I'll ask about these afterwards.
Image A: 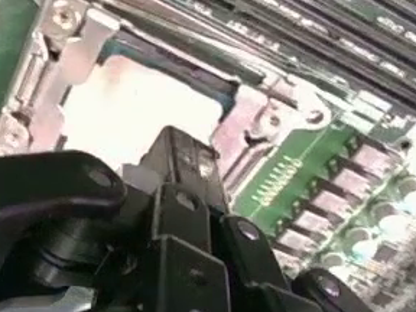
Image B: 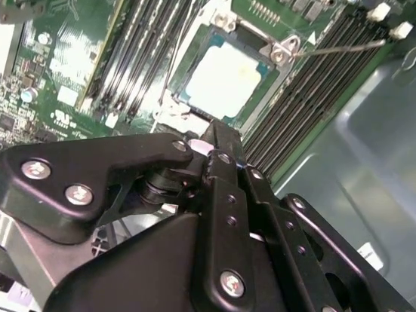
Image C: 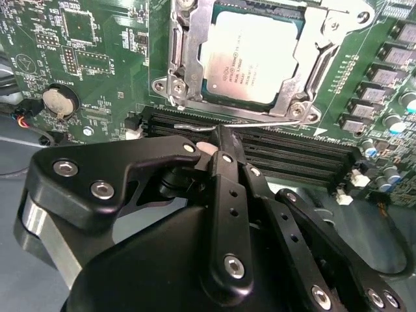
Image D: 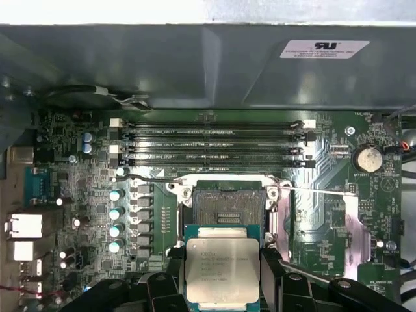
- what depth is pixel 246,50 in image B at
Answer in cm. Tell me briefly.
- Maybe 21 cm.
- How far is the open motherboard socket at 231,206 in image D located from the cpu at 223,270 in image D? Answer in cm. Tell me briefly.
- Estimated: 7 cm.
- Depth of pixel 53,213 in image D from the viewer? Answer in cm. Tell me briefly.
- Maybe 20 cm.
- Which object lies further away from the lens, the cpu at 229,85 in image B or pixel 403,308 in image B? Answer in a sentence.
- The cpu at 229,85 in image B is further away.
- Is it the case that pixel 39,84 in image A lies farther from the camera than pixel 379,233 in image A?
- No.
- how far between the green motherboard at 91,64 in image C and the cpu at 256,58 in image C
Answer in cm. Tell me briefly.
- Estimated: 10 cm.
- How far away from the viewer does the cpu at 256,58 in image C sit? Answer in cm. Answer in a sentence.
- The camera is 13 cm from the cpu at 256,58 in image C.
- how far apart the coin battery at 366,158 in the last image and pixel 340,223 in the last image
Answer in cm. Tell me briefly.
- ~6 cm
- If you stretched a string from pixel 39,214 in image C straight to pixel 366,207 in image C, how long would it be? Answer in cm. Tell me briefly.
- Roughly 21 cm.
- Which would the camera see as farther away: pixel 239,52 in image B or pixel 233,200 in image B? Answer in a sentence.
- I'd go with pixel 239,52 in image B.
